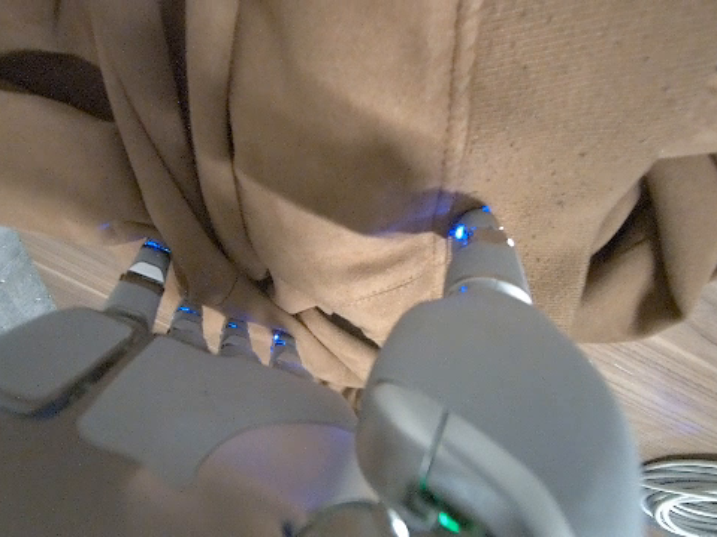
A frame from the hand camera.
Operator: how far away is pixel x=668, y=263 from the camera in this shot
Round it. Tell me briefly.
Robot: Roughly 0.15 m.
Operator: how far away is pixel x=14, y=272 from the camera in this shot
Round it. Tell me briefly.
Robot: Roughly 0.37 m.
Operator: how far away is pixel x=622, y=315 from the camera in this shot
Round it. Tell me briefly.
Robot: Roughly 0.17 m.
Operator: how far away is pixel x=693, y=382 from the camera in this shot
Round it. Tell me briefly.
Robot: Roughly 0.28 m.
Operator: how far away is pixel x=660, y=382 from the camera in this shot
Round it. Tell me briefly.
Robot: Roughly 0.28 m.
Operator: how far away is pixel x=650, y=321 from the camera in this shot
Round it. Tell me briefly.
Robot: Roughly 0.16 m.
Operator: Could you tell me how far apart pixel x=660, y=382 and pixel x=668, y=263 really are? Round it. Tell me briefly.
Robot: Best guess: 0.19 m.
